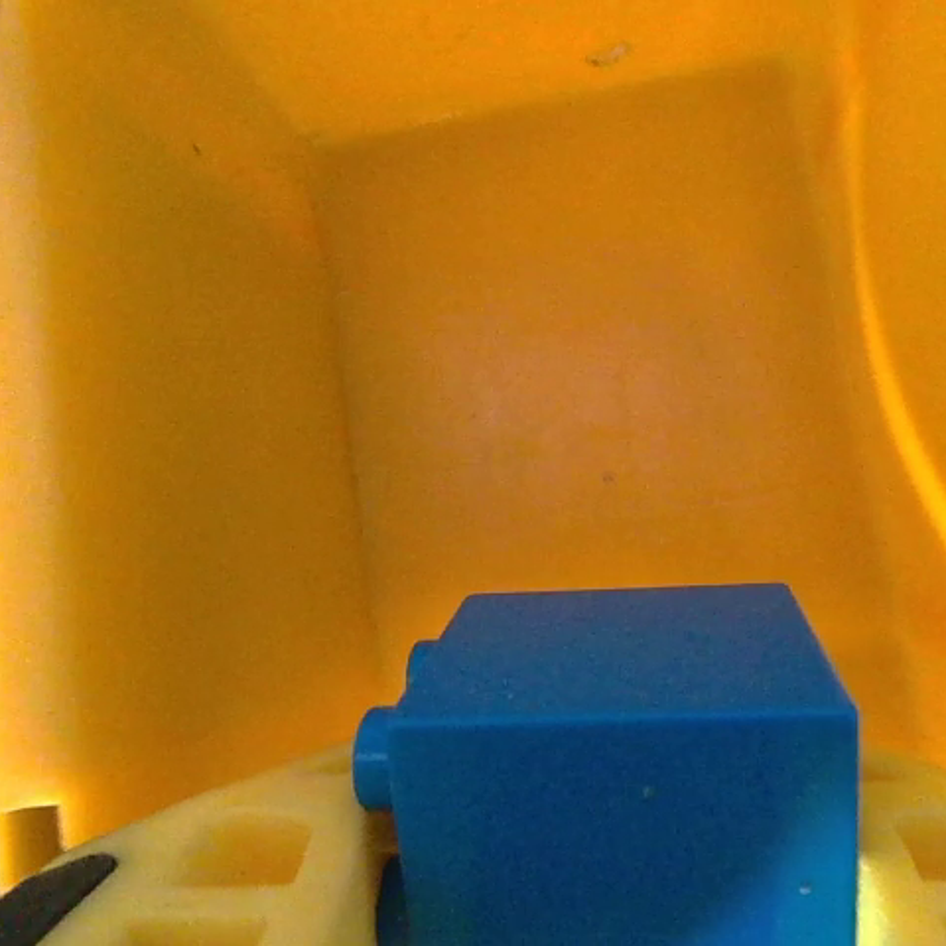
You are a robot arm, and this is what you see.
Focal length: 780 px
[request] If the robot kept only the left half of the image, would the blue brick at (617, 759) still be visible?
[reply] no
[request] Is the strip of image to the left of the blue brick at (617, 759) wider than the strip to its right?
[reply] yes
